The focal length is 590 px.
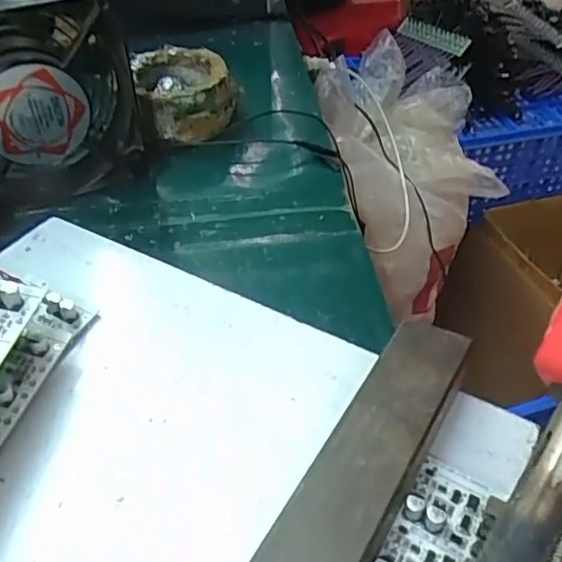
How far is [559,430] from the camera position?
5.88 inches

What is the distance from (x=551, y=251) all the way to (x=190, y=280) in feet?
3.486

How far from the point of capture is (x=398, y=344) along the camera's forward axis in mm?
234

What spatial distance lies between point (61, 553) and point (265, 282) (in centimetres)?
17.3

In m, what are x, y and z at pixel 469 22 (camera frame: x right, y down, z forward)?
(0.331, -0.454, 1.044)

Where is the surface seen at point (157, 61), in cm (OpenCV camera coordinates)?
(-9.5, -16.8, 45.6)

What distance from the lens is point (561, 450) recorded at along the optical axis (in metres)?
0.147

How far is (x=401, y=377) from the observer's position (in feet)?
0.726

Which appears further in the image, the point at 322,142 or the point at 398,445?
the point at 322,142

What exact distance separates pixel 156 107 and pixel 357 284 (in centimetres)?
18.9

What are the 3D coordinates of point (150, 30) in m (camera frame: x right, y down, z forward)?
(-0.121, -0.232, 0.551)

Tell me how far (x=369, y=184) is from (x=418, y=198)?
0.387ft

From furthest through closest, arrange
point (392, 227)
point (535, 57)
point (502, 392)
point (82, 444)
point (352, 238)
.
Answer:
point (535, 57), point (502, 392), point (392, 227), point (352, 238), point (82, 444)

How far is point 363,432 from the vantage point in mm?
206

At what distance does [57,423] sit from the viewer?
0.229 meters

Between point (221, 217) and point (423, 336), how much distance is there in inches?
6.91

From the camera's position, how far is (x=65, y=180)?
37.9 centimetres

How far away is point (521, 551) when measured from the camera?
5.50 inches

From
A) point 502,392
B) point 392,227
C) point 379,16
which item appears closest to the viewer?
point 392,227

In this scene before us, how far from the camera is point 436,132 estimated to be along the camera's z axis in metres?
0.838

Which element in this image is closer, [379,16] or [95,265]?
[95,265]

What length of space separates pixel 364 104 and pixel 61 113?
1.887 ft

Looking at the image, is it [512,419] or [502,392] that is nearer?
[512,419]
